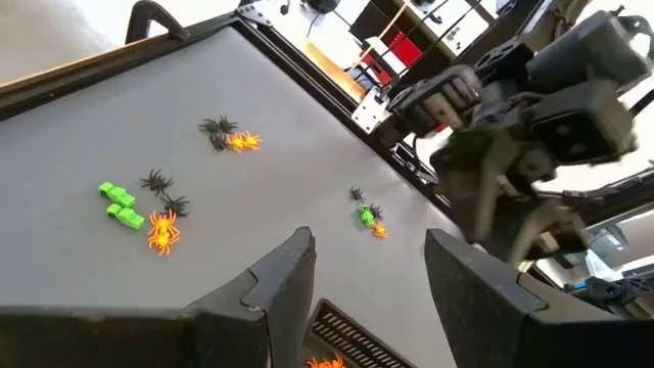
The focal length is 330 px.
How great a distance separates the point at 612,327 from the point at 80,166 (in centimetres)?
41.7

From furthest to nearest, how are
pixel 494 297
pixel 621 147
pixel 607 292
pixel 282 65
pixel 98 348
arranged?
pixel 607 292 → pixel 282 65 → pixel 621 147 → pixel 494 297 → pixel 98 348

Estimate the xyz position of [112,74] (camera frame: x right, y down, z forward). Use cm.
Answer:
(-27.3, -14.2, 41.2)

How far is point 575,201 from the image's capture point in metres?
0.602

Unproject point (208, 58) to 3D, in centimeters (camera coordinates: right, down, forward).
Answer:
(-19.6, -20.8, 53.3)

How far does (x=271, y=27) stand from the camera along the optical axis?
0.667 m

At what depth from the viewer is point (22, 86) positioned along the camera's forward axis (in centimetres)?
32.8

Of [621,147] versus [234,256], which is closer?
[621,147]

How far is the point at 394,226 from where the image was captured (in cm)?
58.8

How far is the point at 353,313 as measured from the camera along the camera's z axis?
439 millimetres

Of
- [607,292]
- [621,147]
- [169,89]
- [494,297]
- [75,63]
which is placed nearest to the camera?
[494,297]

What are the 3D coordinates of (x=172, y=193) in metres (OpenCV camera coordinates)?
(-0.181, 0.007, 0.379)

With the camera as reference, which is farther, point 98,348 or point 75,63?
point 75,63

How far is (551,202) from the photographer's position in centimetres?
24.0

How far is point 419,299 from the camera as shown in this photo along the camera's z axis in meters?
0.527

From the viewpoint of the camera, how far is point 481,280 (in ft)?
0.224

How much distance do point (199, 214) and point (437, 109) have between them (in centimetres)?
28.7

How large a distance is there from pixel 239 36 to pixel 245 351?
65.8 cm

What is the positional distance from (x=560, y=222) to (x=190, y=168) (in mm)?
387

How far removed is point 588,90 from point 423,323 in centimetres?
39.4

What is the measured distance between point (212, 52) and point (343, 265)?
1.325ft

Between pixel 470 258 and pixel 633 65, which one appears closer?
pixel 470 258

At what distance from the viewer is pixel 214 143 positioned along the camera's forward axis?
17.74 inches
